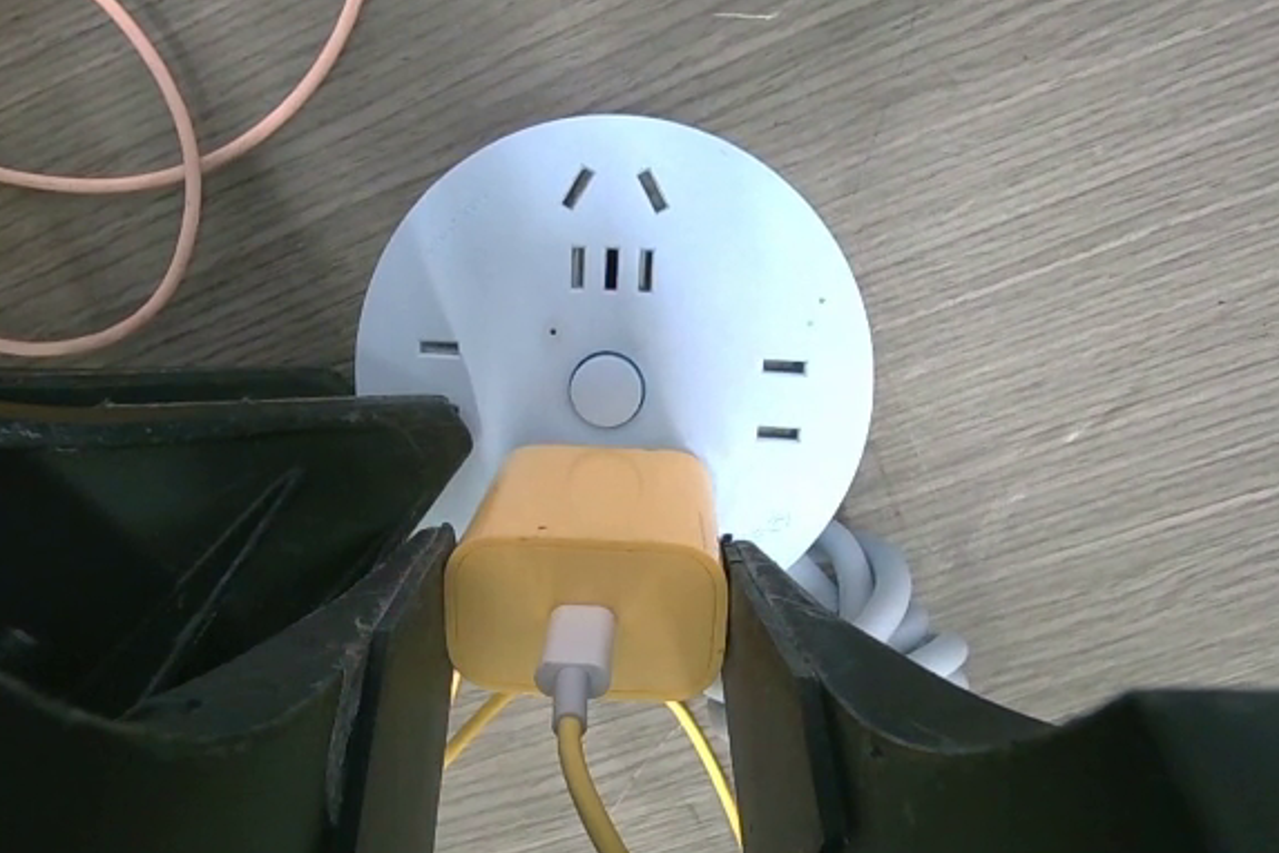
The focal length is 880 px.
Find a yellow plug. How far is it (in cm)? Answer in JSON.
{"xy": [583, 525], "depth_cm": 13.4}
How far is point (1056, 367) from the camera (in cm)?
19.4
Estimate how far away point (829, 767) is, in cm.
7.4
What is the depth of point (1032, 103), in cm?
17.9
